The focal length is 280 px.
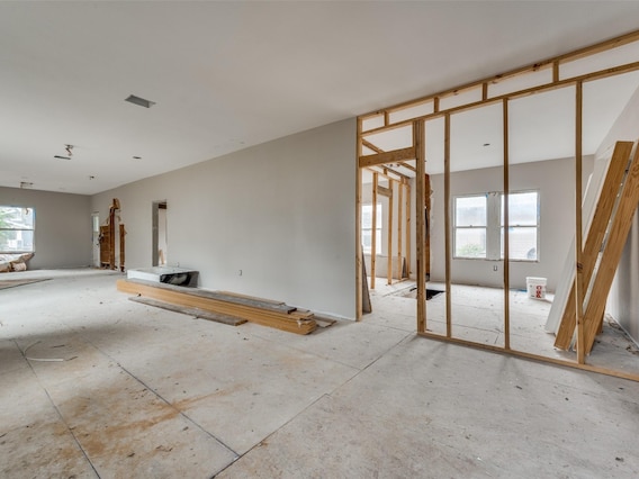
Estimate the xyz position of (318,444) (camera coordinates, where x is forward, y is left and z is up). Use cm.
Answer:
(164, 0, -119)

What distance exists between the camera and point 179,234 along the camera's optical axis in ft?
23.5

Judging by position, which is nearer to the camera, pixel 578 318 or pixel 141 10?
pixel 141 10

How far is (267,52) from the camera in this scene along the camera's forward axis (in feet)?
8.62

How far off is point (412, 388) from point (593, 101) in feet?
13.5

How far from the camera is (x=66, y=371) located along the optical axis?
257 centimetres

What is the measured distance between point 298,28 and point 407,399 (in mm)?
3036

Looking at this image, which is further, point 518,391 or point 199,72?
point 199,72

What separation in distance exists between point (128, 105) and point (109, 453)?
12.8ft

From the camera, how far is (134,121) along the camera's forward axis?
4.32 meters

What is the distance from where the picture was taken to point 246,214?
18.0 ft

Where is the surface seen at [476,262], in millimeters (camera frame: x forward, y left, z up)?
(6884, -3857, -568)

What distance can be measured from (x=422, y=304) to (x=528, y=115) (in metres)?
3.04

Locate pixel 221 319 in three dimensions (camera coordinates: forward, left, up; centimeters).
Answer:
(407, 141, -115)

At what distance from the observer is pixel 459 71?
9.51ft

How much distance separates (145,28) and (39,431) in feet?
9.77

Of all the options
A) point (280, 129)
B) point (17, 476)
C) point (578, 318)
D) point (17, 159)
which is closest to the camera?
point (17, 476)

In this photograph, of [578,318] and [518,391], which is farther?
[578,318]

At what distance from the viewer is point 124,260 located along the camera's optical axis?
954cm

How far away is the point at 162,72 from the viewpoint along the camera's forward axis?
9.78 ft

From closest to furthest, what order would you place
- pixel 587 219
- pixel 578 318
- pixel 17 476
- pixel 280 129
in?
pixel 17 476
pixel 578 318
pixel 587 219
pixel 280 129

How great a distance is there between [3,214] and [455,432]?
1409cm

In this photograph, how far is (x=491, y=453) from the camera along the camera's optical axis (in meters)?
1.56
